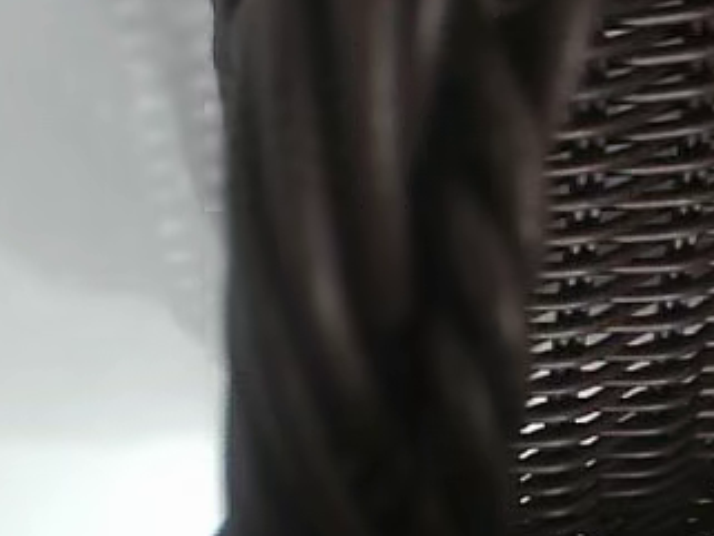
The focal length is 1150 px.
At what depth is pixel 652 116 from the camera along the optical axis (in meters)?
0.202

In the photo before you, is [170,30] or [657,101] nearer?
[657,101]

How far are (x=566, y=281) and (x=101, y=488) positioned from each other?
11.2cm

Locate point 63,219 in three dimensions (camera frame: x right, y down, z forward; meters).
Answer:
(-0.059, -0.010, 0.232)

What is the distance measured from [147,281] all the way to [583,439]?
0.312 feet

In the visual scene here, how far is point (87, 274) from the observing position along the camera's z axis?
0.237m

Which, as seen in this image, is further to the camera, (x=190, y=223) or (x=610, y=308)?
(x=190, y=223)

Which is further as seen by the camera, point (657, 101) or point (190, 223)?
point (190, 223)

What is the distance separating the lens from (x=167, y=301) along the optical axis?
0.801ft

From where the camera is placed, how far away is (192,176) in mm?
239

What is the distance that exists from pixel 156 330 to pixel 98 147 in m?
0.041

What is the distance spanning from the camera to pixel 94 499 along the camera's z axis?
25.0cm

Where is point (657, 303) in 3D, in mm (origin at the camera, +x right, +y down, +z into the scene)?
(55, 7, 212)

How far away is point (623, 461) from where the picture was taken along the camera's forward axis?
0.219 metres

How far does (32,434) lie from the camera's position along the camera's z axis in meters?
0.242

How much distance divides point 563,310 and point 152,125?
0.090 meters

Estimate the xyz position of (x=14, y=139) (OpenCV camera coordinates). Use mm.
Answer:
(-67, -25, 225)

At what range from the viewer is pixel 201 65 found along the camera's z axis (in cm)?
23.3

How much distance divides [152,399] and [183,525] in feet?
0.105

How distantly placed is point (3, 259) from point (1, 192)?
0.014m

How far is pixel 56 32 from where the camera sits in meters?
0.223
